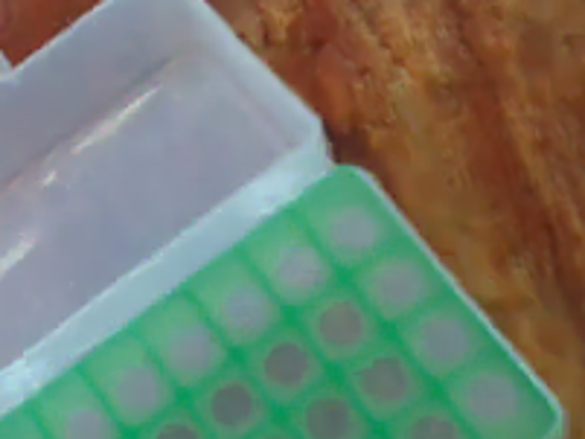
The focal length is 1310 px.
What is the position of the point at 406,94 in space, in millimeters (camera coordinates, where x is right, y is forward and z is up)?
(39, 473, 44)

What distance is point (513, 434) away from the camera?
30.4cm

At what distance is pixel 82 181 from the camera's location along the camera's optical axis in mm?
406

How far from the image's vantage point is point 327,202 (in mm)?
291

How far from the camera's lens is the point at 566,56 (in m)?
0.475

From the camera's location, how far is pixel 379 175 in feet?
1.536

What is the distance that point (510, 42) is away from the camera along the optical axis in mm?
476

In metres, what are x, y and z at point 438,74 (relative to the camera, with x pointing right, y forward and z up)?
(0.050, 0.474, 0.051)

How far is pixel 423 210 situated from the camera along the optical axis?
0.467 meters

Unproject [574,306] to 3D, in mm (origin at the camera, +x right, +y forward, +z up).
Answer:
(95, 462, -30)

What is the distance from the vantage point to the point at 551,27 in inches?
18.77

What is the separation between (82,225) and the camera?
15.76 inches
